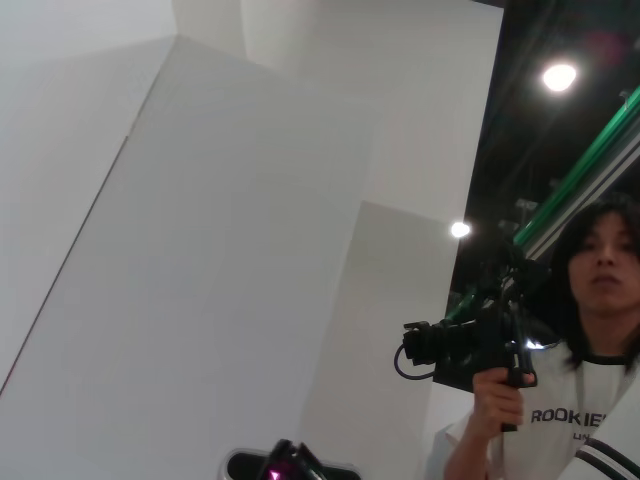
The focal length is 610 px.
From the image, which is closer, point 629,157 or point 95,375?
point 95,375

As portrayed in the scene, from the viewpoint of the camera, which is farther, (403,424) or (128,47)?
(403,424)

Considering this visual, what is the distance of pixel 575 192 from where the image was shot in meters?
3.071

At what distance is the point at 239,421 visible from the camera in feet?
2.673

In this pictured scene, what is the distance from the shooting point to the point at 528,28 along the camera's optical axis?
3053mm

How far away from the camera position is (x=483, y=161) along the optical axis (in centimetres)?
391.5

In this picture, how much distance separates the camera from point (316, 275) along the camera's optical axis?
0.913m

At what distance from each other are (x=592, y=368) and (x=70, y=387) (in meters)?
0.823

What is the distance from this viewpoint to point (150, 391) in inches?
32.07

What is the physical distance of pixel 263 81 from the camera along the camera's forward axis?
3.391 ft

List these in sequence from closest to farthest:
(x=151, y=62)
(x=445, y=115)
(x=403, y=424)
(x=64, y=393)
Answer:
(x=64, y=393)
(x=151, y=62)
(x=403, y=424)
(x=445, y=115)

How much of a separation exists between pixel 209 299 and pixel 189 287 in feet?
0.112

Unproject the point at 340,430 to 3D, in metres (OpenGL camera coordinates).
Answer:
(0.075, -0.517, -1.682)

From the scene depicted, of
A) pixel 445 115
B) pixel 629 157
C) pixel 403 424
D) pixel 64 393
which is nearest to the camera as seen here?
pixel 64 393

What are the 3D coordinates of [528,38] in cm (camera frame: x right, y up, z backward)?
(107.6, 102.5, -307.7)

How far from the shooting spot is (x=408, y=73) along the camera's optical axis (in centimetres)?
216.9

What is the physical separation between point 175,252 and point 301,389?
10.63 inches

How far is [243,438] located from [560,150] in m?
3.314

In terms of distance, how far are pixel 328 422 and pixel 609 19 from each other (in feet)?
7.729

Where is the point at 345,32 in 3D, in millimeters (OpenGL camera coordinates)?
(116, 763, -2217)

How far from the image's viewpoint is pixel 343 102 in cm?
104.4

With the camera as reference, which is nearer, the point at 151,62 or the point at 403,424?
the point at 151,62

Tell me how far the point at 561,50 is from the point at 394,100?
143.8cm
